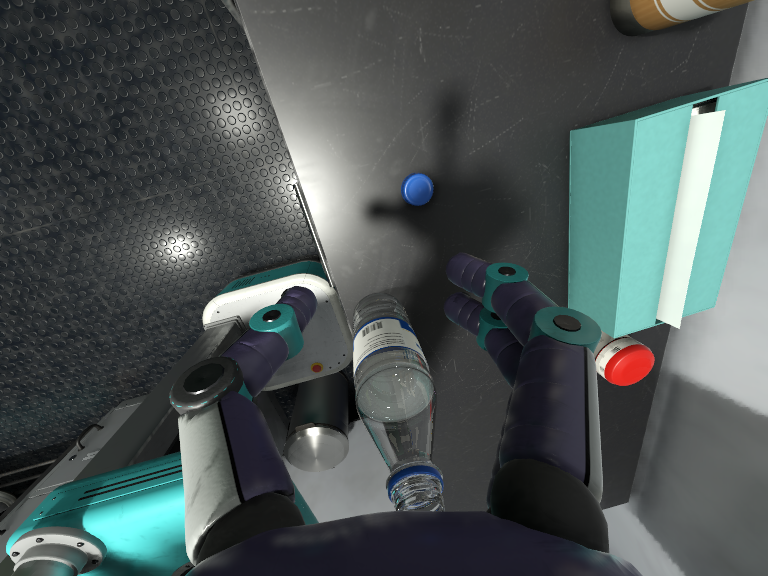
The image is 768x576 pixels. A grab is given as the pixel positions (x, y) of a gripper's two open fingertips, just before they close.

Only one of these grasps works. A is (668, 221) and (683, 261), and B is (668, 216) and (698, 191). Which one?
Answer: B

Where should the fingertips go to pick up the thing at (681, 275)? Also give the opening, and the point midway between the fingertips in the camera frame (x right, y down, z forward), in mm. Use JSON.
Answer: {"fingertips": [[651, 242], [703, 224]], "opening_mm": 50, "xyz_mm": [272, -51, 253]}

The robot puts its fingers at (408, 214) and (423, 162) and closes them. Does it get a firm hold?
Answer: Yes

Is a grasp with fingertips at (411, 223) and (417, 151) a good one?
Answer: Yes

